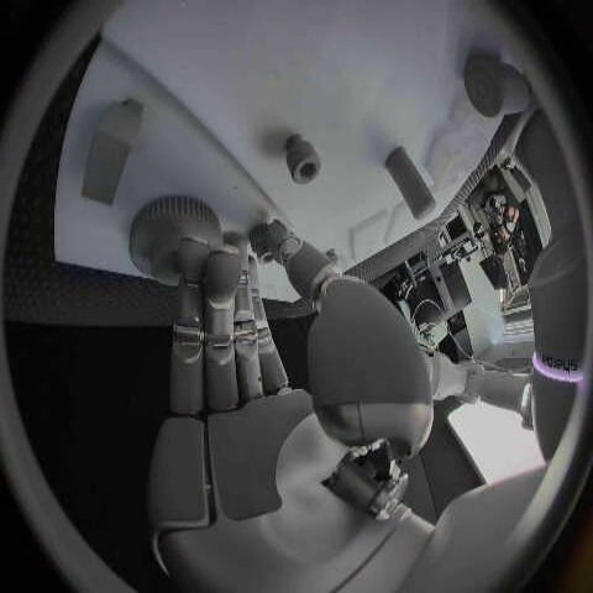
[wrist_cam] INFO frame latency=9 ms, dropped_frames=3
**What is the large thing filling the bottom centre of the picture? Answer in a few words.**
A robotic hand

**Find which of point (246,192) and point (250,153) lies farther from the camera.**
Point (246,192)

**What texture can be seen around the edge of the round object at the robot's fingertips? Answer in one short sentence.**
Its edge is ribbed with many small ridges.

**From where this photo was taken, how far away is the peg at (303,159)? Report lengths in inches.**
Approximately 2.1 inches

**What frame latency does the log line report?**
9 ms

**Find the distance between point (337,140) and the camera. Report lengths in inches.**
Approximately 2.8 inches

**Give the depth of point (199,151) relative to the camera. Report lengths in inches.**
Approximately 2.3 inches

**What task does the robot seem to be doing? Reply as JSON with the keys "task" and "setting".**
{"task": "reaching for or grasping a round object with a robotic hand", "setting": "a pale tabletop with several small objects on it"}

